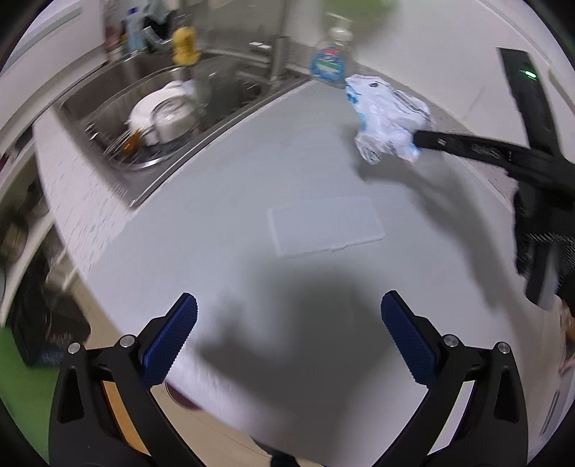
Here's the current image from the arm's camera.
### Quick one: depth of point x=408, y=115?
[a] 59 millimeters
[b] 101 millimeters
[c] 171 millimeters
c

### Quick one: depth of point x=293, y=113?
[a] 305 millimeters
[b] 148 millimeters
a

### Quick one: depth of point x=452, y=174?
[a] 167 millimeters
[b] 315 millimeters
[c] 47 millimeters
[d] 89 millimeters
b

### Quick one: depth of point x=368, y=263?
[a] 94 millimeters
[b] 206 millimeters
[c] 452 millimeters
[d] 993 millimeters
b

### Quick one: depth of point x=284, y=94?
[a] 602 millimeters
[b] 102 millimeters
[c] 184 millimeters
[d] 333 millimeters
d

